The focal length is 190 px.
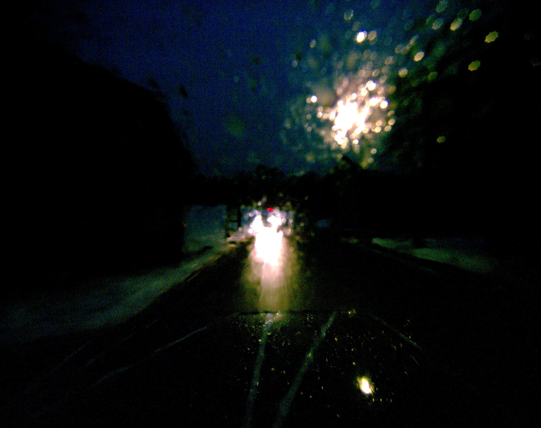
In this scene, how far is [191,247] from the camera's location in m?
9.91

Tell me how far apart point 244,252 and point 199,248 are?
2.68m

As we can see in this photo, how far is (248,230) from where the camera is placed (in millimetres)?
17775

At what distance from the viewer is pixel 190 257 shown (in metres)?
8.06

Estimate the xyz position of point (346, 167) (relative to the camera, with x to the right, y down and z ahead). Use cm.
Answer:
(1030, -669, 2604)

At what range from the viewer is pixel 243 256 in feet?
25.3

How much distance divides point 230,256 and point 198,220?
15.0 metres

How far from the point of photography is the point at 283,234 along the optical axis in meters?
13.9

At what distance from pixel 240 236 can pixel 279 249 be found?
19.1ft

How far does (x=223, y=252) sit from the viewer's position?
27.0 ft

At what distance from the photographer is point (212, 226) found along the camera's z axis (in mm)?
18665

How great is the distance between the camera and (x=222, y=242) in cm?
1103

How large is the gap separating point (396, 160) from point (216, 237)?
1106cm

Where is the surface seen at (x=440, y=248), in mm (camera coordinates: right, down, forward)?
(8009, 1535, 8994)

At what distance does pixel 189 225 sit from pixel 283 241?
10.7 m

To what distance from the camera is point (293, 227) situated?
2111 cm

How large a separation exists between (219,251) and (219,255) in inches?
38.3

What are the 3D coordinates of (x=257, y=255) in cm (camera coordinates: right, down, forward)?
(-57, 163, 783)
